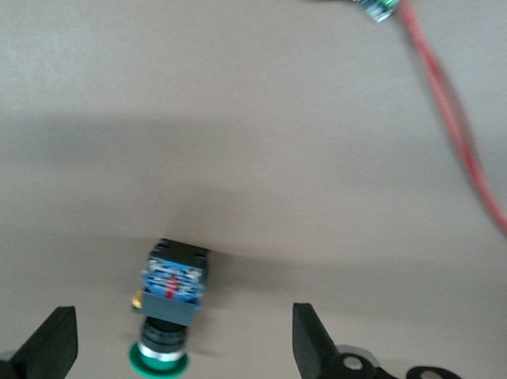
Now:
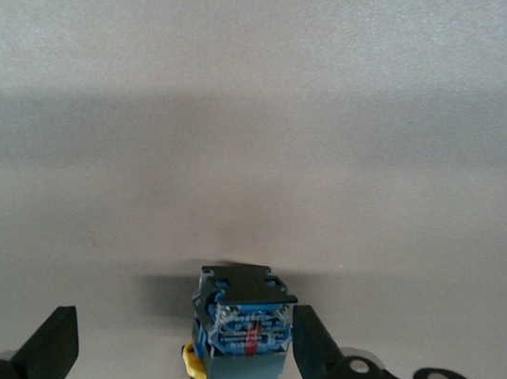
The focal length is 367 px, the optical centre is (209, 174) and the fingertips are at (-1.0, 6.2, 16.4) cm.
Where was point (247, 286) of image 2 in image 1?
[179, 252]
